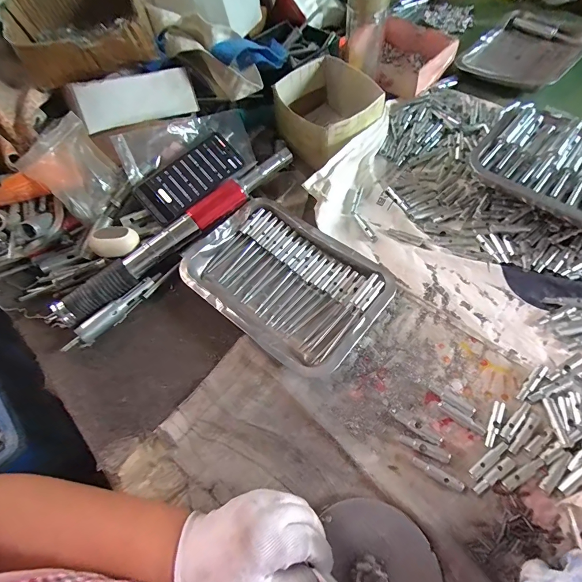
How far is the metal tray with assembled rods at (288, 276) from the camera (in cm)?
46.0
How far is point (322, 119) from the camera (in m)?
0.527
